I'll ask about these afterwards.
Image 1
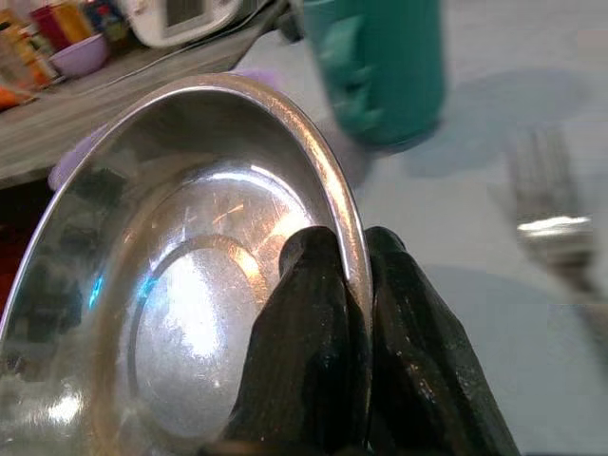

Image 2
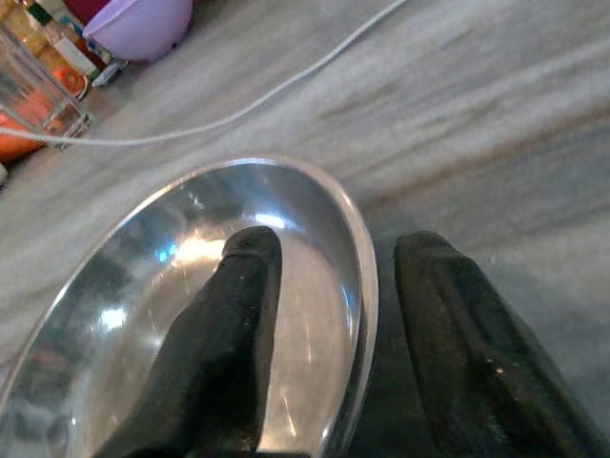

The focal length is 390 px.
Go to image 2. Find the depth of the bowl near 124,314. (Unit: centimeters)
about 18.9 cm
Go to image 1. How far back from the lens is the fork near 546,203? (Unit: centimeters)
about 16.3 cm
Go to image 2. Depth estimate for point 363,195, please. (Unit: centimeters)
about 14.7 cm
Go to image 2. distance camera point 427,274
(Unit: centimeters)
about 8.1 cm
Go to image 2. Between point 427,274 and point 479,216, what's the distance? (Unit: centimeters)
about 4.8 cm
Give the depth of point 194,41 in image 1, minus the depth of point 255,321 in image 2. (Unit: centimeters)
66.9 cm
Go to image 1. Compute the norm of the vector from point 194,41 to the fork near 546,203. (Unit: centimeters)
about 73.4 cm
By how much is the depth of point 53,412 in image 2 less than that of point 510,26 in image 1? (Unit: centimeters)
17.3 cm
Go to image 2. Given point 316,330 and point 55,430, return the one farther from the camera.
point 55,430
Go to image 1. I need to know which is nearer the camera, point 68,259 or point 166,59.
point 68,259
